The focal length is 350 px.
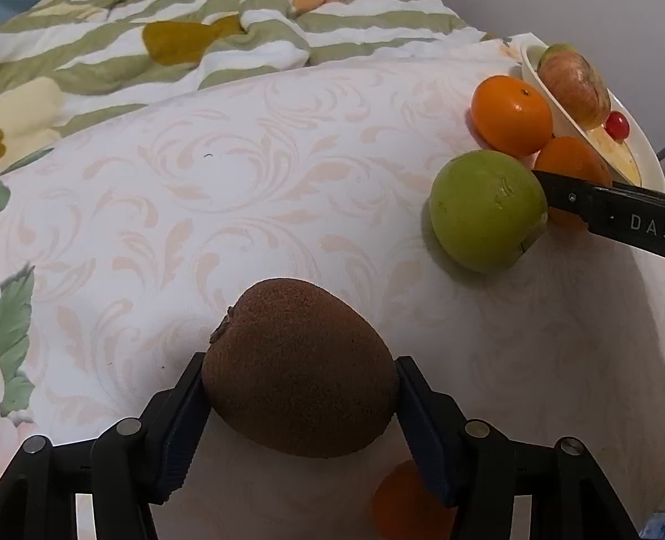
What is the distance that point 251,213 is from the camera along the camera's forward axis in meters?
0.150

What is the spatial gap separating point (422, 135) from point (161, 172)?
14.8 centimetres

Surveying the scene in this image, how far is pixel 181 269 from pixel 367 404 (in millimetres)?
92

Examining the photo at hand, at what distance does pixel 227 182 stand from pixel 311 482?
0.442 ft

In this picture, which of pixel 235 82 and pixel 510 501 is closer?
pixel 510 501

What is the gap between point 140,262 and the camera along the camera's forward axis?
131mm

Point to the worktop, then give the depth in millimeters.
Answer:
(194,209), 145 millimeters

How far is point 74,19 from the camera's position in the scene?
1.340ft

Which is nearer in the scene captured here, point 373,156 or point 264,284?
point 264,284

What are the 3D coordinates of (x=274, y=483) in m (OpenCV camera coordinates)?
(-0.020, 0.079, 0.108)

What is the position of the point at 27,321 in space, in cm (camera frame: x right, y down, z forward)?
(-13.5, 2.3, 10.8)

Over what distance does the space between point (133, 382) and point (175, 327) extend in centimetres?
2.8

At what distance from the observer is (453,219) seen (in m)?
0.132

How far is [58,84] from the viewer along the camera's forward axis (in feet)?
1.135

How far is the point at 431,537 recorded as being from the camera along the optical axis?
86mm

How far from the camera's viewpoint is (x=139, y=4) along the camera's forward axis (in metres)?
0.535

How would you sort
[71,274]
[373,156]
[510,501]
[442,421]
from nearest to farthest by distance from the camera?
[510,501], [442,421], [71,274], [373,156]

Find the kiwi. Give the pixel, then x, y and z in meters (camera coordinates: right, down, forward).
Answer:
(299, 369), at (-0.008, 0.026, 0.086)

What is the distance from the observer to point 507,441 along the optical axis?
67 mm
